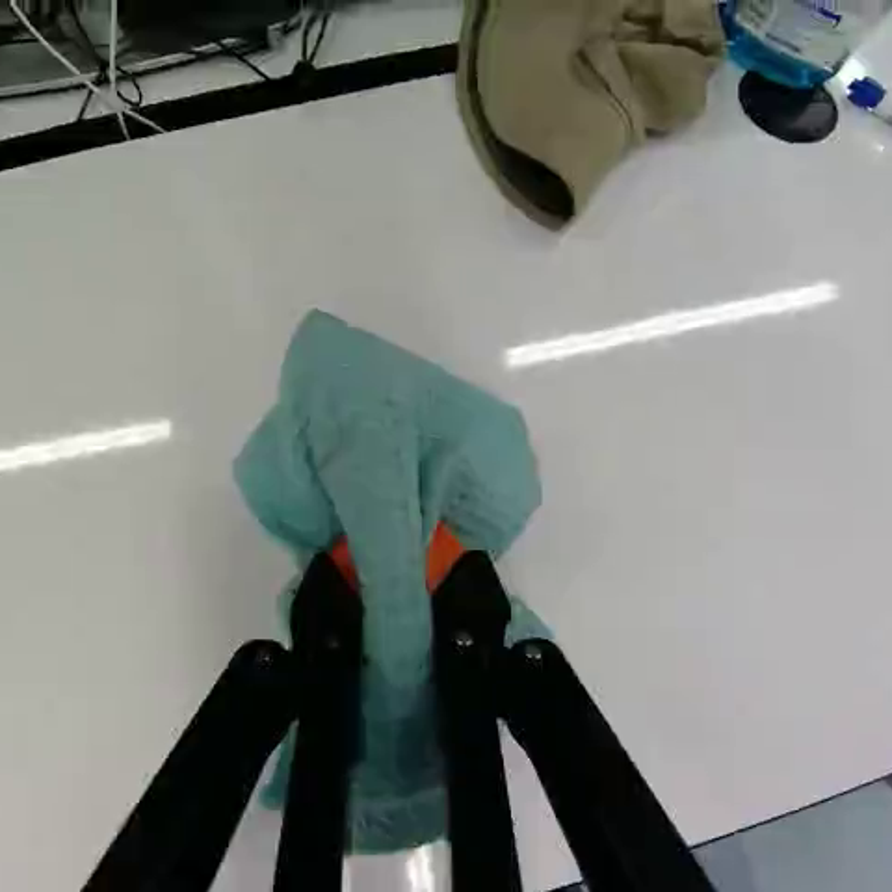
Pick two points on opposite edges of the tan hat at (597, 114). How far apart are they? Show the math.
Actual span: about 18.8 cm
Endpoints: (463, 114), (697, 114)
Apparent span = 697 - 463 = 234 px
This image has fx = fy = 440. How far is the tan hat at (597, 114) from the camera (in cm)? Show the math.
Depth = focal length * actual span / apparent span = 440 * 18.8 / 234 = 35.4 cm
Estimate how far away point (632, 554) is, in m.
0.30
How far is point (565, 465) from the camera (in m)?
0.31
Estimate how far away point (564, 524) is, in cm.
30.1
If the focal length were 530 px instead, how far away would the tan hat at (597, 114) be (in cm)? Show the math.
Depth = focal length * actual span / apparent span = 530 * 18.8 / 234 = 42.6 cm
